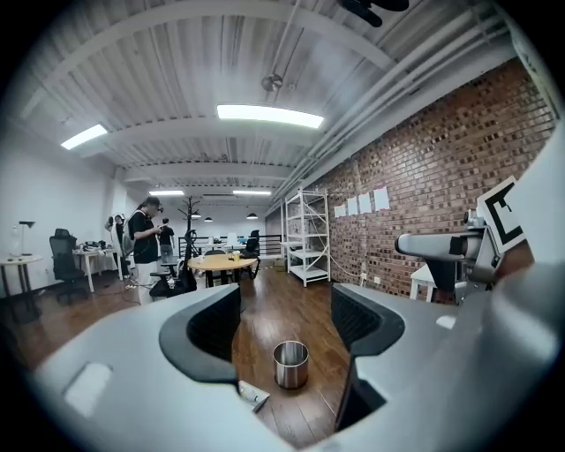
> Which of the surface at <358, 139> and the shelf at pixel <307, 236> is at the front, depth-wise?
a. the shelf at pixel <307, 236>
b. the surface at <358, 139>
b
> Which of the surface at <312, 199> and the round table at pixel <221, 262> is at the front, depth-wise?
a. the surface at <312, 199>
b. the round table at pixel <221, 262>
b
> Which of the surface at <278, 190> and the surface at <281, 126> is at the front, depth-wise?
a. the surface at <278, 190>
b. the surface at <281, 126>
b
